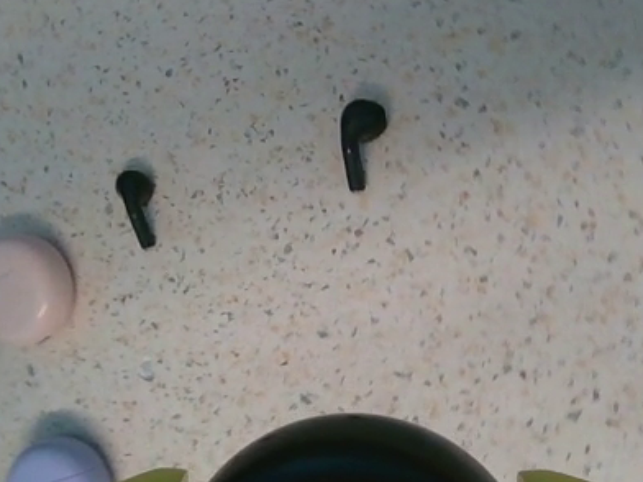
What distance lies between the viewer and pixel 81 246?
28.5cm

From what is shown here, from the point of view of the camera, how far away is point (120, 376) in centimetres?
27.7

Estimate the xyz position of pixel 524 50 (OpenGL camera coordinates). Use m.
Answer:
(0.069, 0.065, -0.217)

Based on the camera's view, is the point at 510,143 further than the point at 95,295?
No

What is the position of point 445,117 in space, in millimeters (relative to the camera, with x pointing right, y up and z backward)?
(44, 44, -227)

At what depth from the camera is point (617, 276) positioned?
20.5 centimetres

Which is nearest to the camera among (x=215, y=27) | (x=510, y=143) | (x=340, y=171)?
(x=510, y=143)

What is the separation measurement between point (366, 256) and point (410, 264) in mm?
17

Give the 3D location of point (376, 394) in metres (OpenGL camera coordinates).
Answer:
(0.020, -0.057, -0.235)

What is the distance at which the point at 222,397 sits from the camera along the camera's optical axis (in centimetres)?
25.9

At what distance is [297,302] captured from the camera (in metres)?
0.247

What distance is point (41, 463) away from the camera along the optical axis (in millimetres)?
269

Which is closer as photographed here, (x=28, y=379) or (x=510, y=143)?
(x=510, y=143)

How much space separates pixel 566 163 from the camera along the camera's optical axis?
21.2 centimetres

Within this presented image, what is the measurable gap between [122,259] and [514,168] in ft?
0.542

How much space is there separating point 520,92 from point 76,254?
0.645ft

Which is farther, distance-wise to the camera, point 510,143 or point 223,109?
point 223,109

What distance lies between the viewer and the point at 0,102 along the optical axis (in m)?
0.303

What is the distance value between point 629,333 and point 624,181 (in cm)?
5.0

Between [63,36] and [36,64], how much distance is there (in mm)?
18

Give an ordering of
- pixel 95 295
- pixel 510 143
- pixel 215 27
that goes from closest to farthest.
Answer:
pixel 510 143 < pixel 215 27 < pixel 95 295

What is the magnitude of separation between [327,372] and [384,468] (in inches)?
6.62

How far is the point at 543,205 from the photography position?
0.214 m
